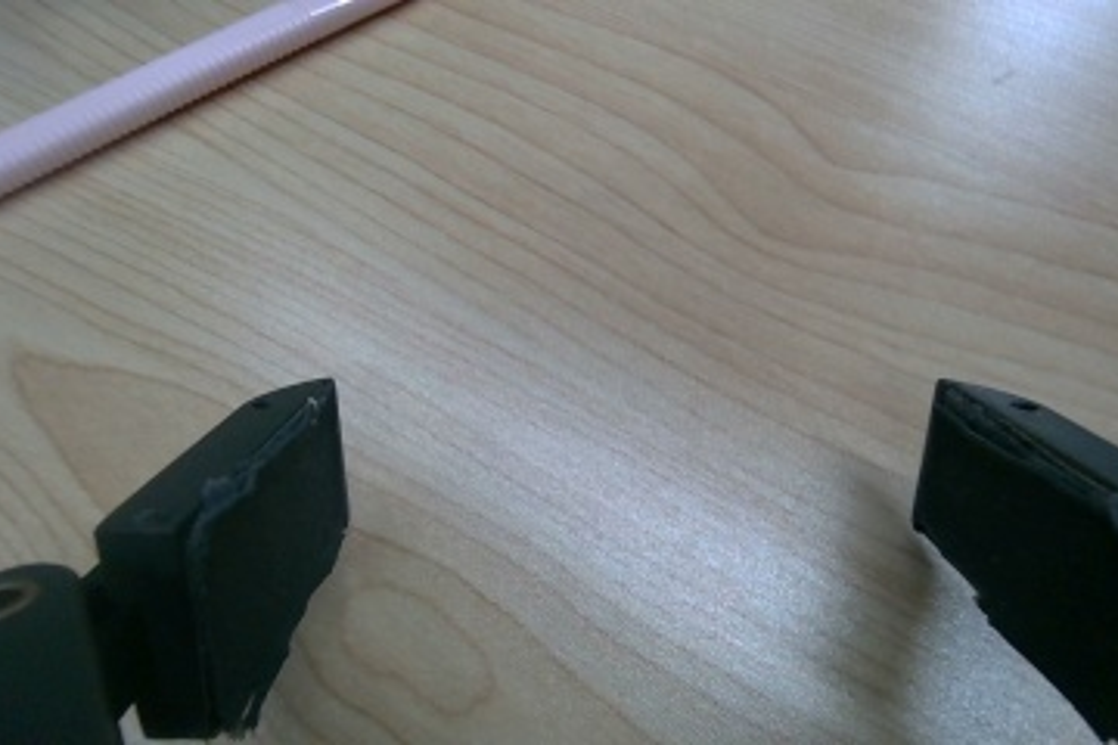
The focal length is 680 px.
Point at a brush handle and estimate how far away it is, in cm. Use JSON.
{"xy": [147, 103], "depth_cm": 14.4}
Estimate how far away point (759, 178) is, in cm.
13.8
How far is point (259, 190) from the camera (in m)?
0.138
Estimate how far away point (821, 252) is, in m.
0.129
